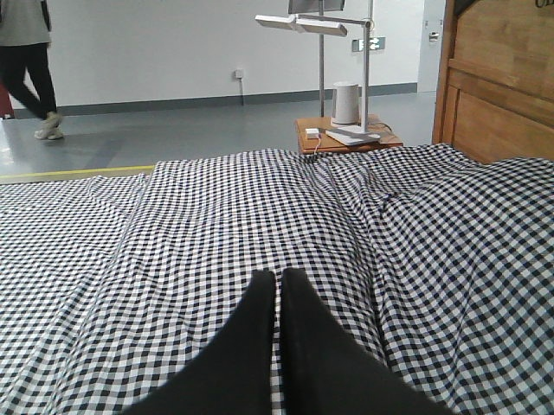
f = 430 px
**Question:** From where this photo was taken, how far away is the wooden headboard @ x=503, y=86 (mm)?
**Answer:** ~1126 millimetres.

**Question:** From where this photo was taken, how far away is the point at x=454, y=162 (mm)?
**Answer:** ~1330 millimetres.

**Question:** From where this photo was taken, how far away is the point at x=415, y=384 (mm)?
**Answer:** ~617 millimetres.

